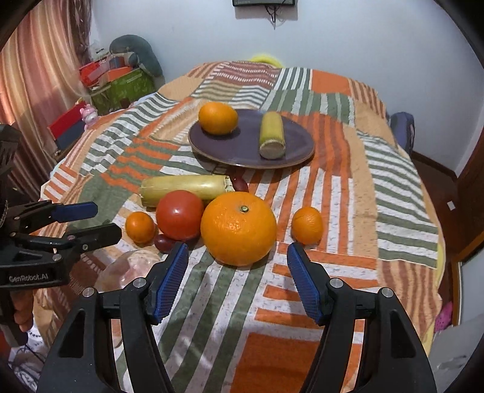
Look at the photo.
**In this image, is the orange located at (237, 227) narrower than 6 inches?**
Yes.

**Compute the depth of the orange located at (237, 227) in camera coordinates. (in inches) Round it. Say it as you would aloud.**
Six inches.

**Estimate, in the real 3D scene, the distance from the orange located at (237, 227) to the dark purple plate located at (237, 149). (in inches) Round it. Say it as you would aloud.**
Six inches.

